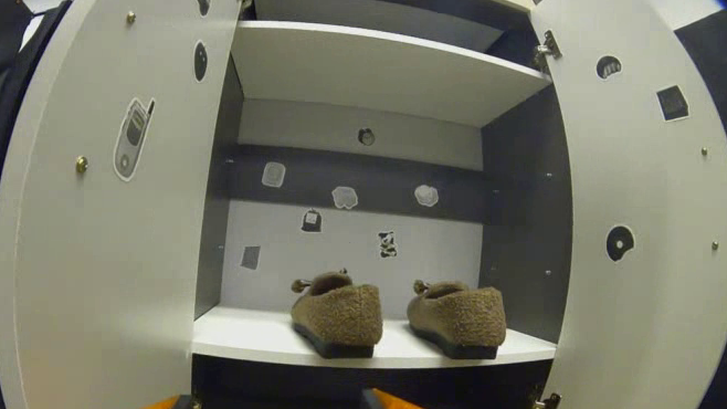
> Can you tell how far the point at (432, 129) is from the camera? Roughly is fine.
28 in
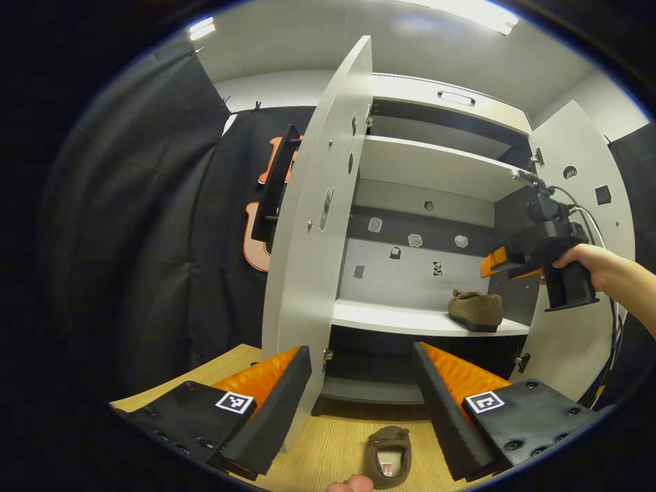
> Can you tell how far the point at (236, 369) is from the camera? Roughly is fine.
24 in
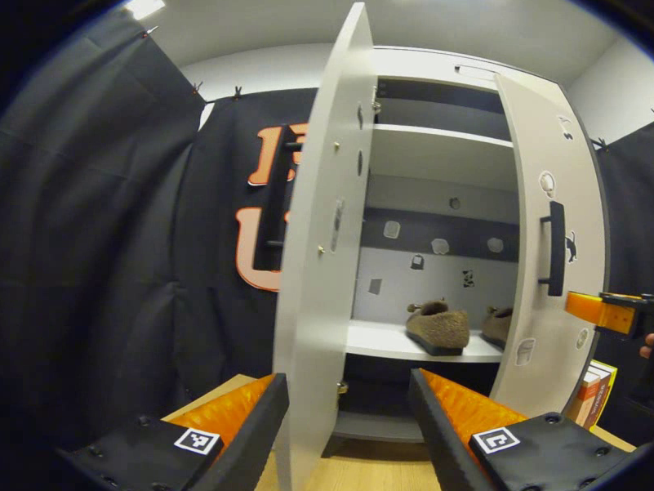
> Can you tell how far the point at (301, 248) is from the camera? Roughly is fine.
7 in
